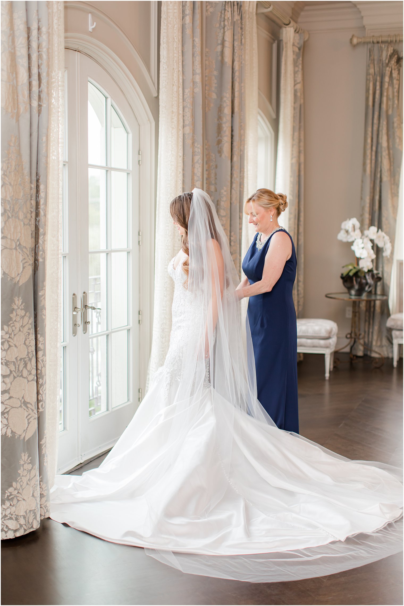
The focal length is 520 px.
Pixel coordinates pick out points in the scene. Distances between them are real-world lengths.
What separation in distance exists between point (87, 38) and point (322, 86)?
14.4 feet

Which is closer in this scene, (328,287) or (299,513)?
(299,513)

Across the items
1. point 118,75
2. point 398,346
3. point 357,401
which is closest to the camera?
point 118,75

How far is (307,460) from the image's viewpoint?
113 inches

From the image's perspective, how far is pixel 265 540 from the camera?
2340 millimetres

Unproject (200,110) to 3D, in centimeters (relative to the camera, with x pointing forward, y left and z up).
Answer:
(385, 1, 142)

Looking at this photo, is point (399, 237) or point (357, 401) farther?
point (399, 237)

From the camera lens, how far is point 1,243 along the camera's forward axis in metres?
2.25

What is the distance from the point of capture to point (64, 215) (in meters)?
3.13

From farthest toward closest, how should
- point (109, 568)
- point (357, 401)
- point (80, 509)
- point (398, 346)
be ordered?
point (398, 346)
point (357, 401)
point (80, 509)
point (109, 568)

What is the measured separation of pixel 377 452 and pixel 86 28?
10.8 feet

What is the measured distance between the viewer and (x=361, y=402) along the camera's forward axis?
4.78 metres

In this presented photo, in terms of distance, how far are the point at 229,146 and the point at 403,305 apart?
3.43 meters

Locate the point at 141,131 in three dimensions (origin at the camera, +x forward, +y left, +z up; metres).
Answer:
(3.78, 0.44, 1.25)

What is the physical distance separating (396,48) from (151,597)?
6.56m

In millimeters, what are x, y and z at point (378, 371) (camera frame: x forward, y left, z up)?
(5941, -2017, -786)

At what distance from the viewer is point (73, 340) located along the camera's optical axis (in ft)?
10.7

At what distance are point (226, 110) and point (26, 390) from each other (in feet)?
9.30

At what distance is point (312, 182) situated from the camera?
22.6 feet

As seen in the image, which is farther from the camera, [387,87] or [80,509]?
[387,87]

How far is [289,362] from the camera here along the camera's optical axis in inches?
128

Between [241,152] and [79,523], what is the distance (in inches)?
124

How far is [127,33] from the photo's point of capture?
346cm
